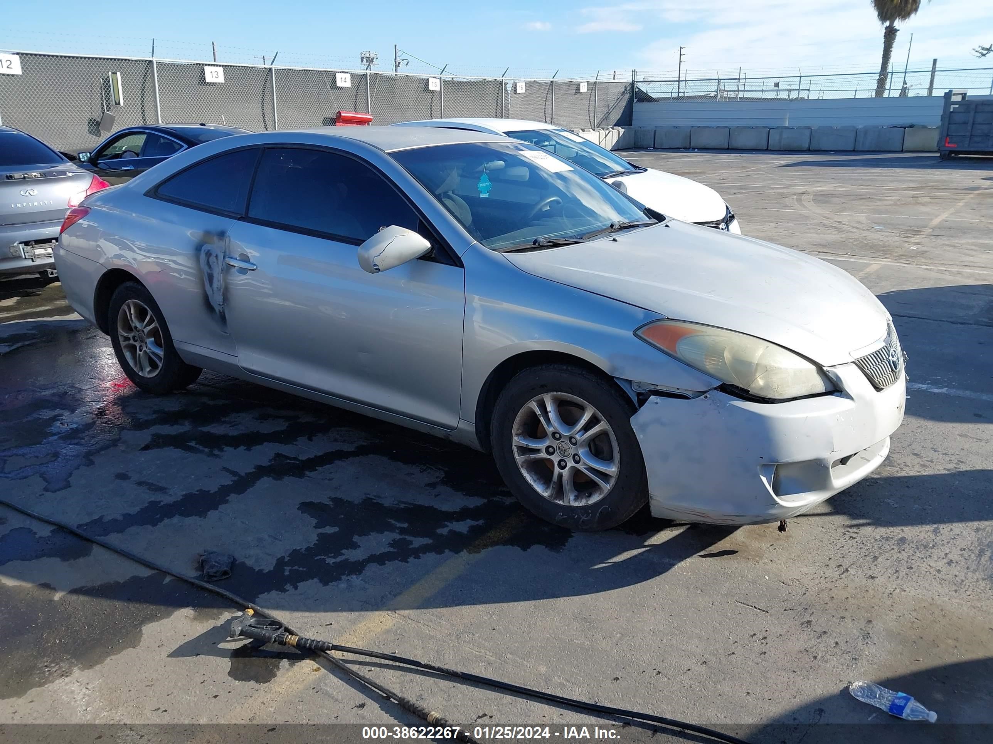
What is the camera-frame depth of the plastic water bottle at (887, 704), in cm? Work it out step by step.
Opposite edges: (850, 685), (936, 720)
Actual size across the view ≈ 27.9 cm
Size in the image = √((936 - 850)² + (720 - 685)²) = 93 px
Focal length ≈ 840 px
Depth = focal length · actual size / size in the image = 840 · 27.9 / 93 = 252.0 cm
